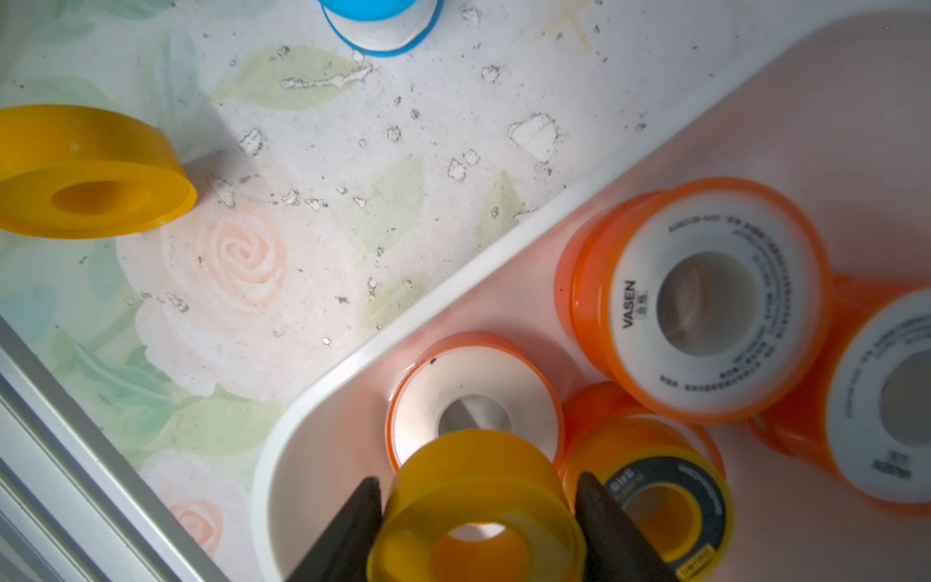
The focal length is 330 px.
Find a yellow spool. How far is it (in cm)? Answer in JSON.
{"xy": [92, 172], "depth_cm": 10.9}
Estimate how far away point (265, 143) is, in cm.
14.9
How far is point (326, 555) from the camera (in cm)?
6.7
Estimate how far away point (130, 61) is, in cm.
14.6
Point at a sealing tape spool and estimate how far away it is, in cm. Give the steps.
Location: (473, 384)
Edge pixels: (391, 403), (555, 394)
Size in pixels = sqrt((555 - 391)^2 + (403 - 394)^2) = 164 px
Physical size ≈ 6.6 cm
Depth = focal length * physical size / size in pixels = 330 * 6.6 / 164 = 13.3 cm
